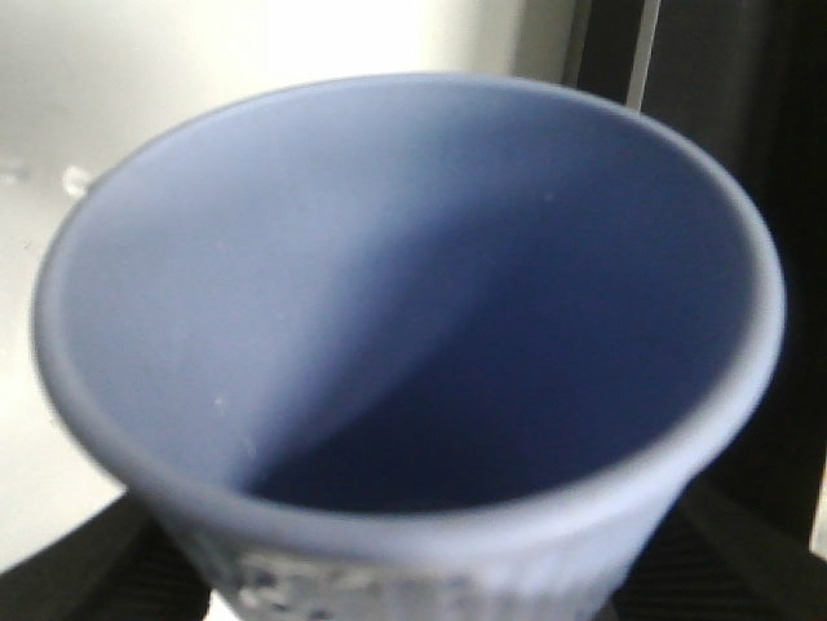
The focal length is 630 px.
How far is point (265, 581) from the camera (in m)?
0.06
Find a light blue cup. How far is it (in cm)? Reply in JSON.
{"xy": [408, 339], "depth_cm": 14.1}
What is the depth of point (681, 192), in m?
0.09
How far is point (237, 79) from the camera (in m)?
0.34
